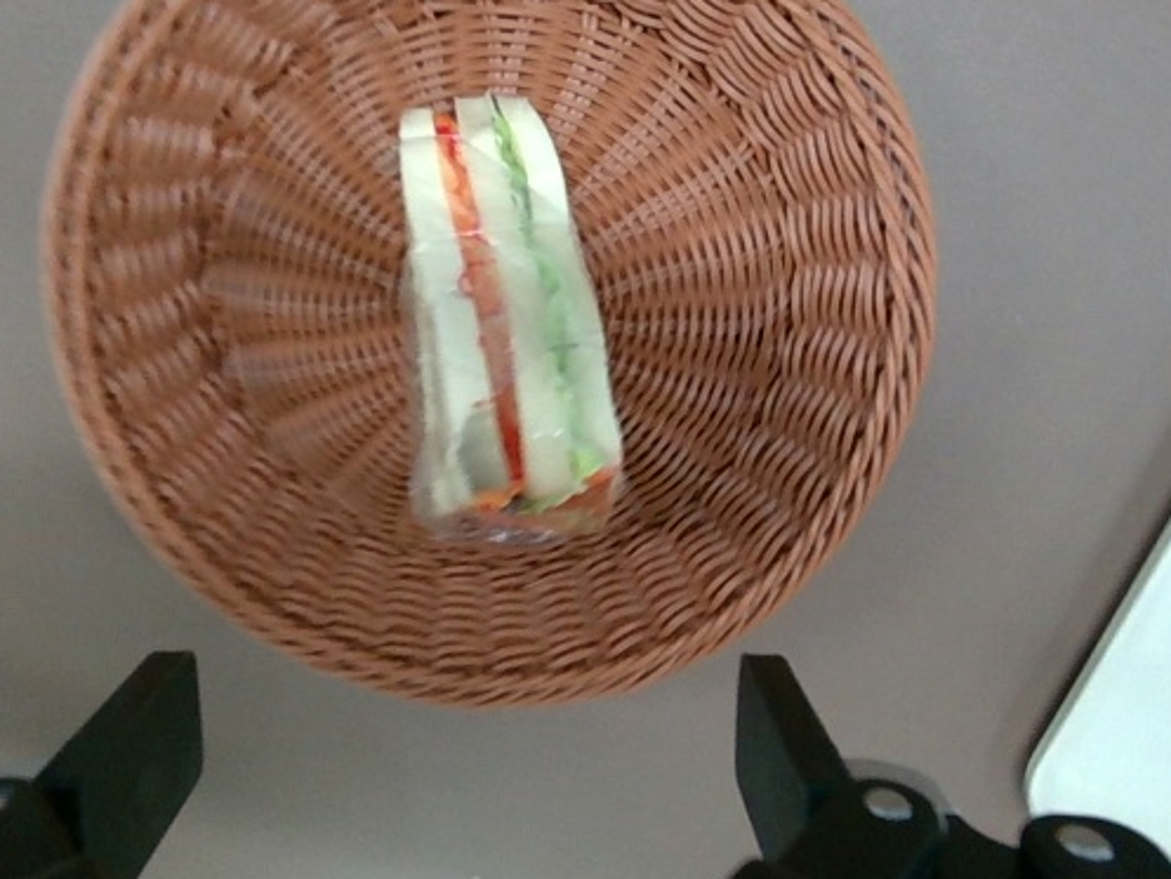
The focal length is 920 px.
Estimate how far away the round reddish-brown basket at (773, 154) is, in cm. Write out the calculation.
Actual size ≈ 28.9 cm
Edge pixels: (52, 313), (928, 216)
Size in pixels = √((928 - 52)² + (313 - 216)²) = 881 px
Depth = focal length × actual size / size in pixels = 920 × 28.9 / 881 = 30.2 cm
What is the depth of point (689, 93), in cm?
32.1
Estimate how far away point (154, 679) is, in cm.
13.4
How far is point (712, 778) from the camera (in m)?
0.41
